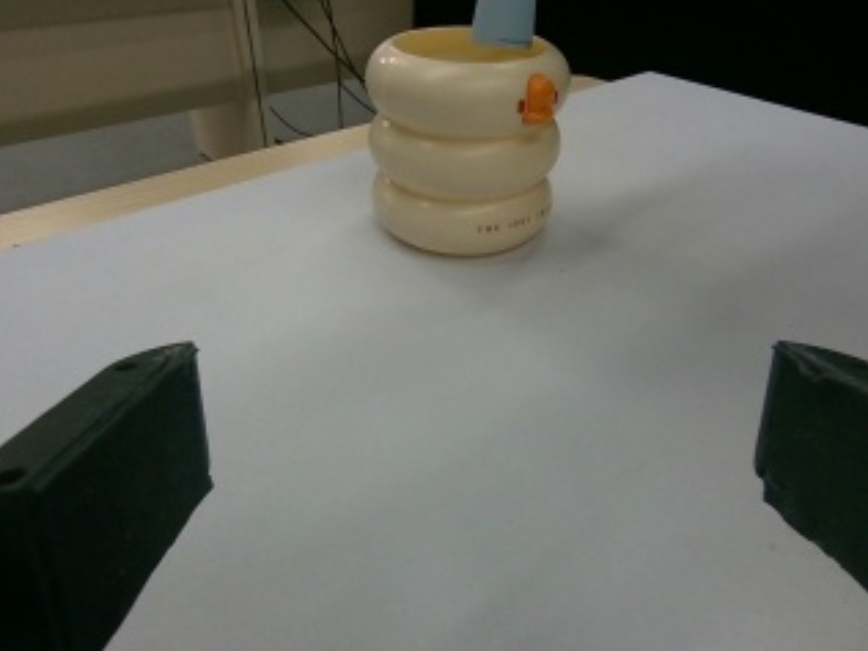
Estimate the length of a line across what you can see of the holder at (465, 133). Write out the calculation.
Real span: about 9.8 cm
Edges: (369, 141), (558, 141)
Apparent span = 558 - 369 = 189 px
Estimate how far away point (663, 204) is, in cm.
38.5
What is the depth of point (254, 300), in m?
0.290
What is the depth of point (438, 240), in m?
0.314
